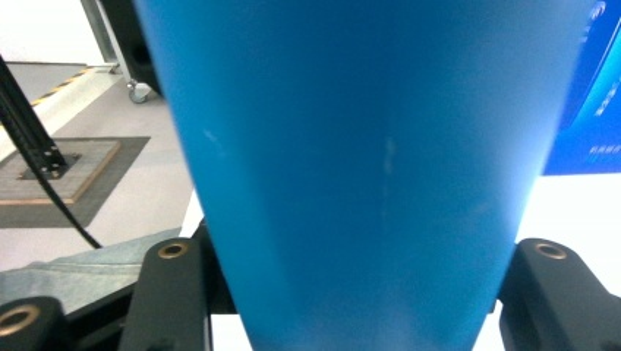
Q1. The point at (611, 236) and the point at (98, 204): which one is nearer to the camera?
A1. That's the point at (611, 236).

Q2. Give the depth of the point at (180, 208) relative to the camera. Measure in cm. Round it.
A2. Looks like 117 cm.

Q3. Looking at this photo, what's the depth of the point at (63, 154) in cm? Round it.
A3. It's about 142 cm away.

